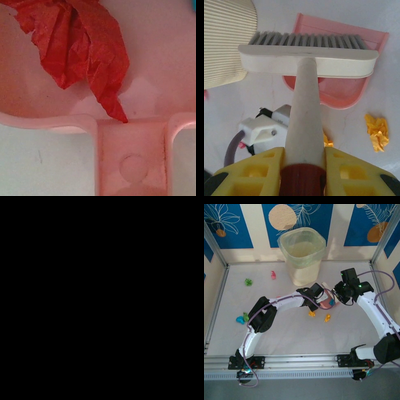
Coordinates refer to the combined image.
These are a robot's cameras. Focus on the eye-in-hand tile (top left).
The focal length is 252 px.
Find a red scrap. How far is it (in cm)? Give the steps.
Pixel: (74, 34)
Opposite edges: (41, 64), (107, 10)
Size in the image = sqrt((107 - 41)**2 + (64 - 10)**2) = 85 px
Physical size ~ 3.8 cm
Distance = focal length * physical size / size in the image = 252 * 3.8 / 85 = 11.3 cm
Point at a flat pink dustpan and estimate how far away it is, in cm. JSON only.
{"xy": [139, 78], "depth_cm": 12.6}
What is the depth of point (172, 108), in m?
0.123
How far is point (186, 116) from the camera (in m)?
0.082
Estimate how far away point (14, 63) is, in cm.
12.6
